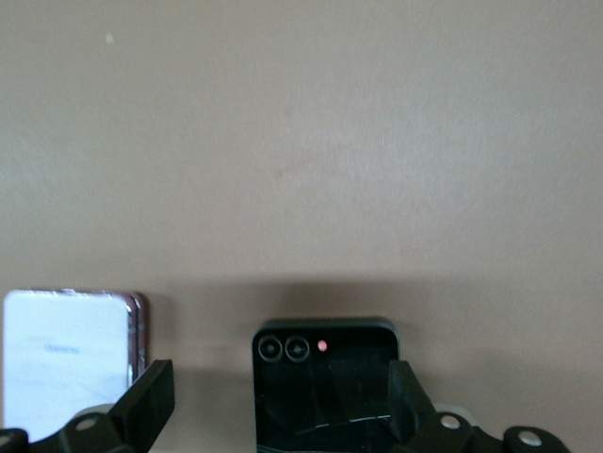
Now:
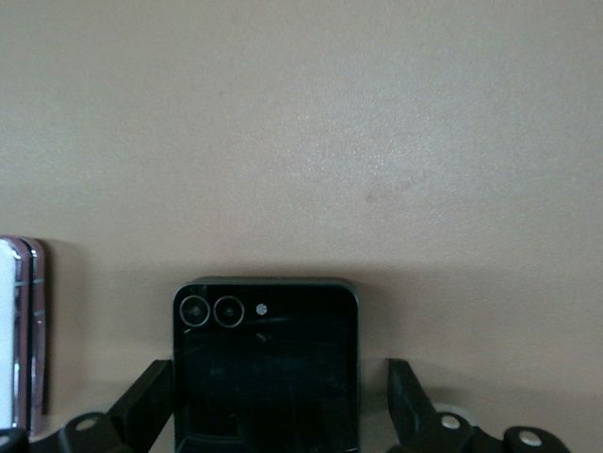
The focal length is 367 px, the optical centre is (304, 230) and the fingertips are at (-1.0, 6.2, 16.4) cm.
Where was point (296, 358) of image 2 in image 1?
[351, 381]
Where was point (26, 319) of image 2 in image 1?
[135, 355]
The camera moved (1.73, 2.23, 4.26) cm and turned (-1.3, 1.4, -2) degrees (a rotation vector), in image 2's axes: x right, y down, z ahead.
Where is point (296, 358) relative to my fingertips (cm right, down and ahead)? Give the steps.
Match in image 1: (351, 381)
Lens distortion: small
Without the rotation = (351, 381) rotated by (1.3, -1.4, 2) degrees = (336, 372)
Shift in x = 336 - 296 = 40 px
Pixels from centre = 336 - 304 = 32 px
Depth = (focal length * move right - pixels from centre * move ahead) / shift = (367 * 1.73 - 32 * 4.26) / 40 = (634.91 - 136.32) / 40 = 498.59 / 40 = 12.5 cm
Right of the camera = (x - centre x) * depth / focal length = (296 - 304) * 12.5 / 367 = -0.3 cm
Down from the camera = (y - centre y) * depth / focal length = (358 - 230) * 12.5 / 367 = 4.4 cm
Offset = (right, down, depth) - fingertips = (-0.3, 4.4, 12.5) - (-1.0, 6.2, 16.4) = (0.7, -1.8, -3.9) cm
Between the fingers? no
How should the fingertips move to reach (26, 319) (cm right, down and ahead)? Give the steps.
Match in image 1: (135, 355)
Lens distortion: small
Without the rotation = (135, 355) rotated by (1.3, -1.4, 2) degrees = (121, 341)
Shift in x = 121 - 26 = 95 px
Pixels from centre = 121 - 304 = -183 px
Depth = (focal length * move right - pixels from centre * move ahead) / shift = (367 * 1.73 - (-183) * 4.26) / 95 = (634.91 - (-779.58)) / 95 = 1414.49 / 95 = 14.9 cm
Right of the camera = (x - centre x) * depth / focal length = (26 - 304) * 14.9 / 367 = -11.3 cm
Down from the camera = (y - centre y) * depth / focal length = (319 - 230) * 14.9 / 367 = 3.6 cm
Offset = (right, down, depth) - fingertips = (-11.3, 3.6, 14.9) - (-1.0, 6.2, 16.4) = (-10.3, -2.6, -1.5) cm
Between the fingers? no
